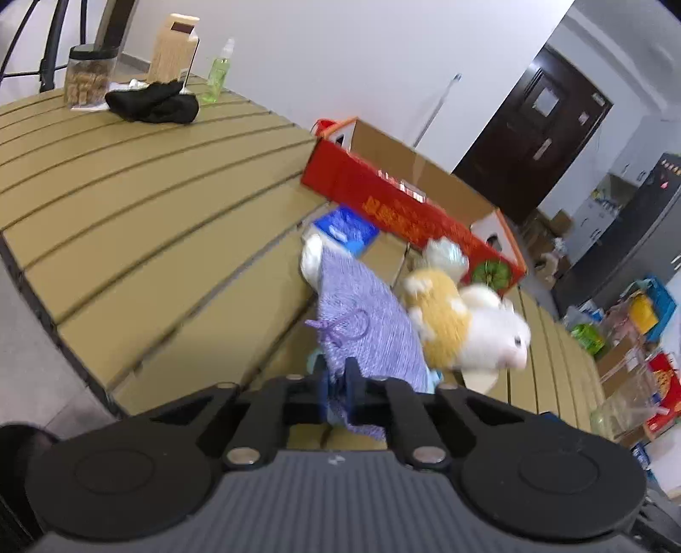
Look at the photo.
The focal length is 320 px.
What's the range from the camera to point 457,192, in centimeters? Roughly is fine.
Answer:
56 cm
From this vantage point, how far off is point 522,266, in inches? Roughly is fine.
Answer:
16 in
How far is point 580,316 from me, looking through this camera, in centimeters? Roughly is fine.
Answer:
173 cm
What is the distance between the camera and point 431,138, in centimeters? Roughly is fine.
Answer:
143 cm
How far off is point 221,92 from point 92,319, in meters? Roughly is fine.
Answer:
0.58 m
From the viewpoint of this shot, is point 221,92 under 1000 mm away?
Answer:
yes
